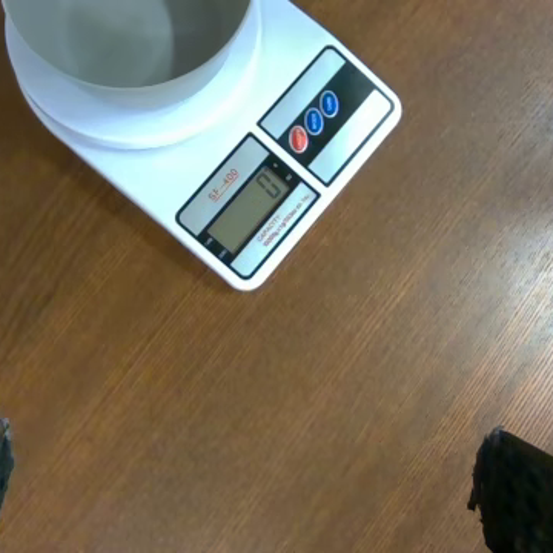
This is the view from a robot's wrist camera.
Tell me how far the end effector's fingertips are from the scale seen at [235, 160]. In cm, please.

~21.8 cm

